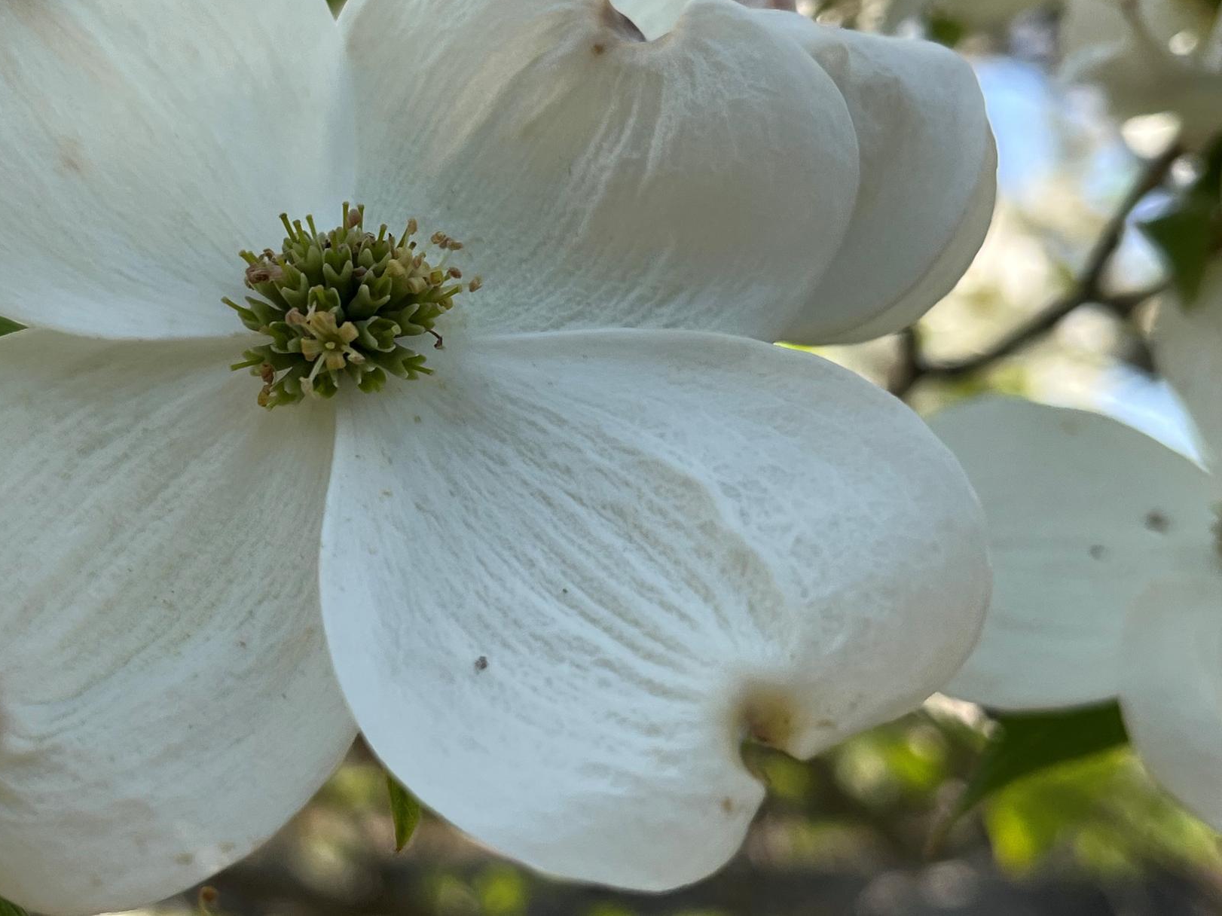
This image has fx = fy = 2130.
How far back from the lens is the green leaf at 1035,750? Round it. 17 cm
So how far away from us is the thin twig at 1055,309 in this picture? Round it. 23 cm
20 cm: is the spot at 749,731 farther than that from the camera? nope
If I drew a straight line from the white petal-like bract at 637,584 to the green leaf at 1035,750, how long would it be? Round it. 5 cm
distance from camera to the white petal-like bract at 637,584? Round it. 13 cm
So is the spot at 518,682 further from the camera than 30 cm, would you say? nope
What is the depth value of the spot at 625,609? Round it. 13 cm
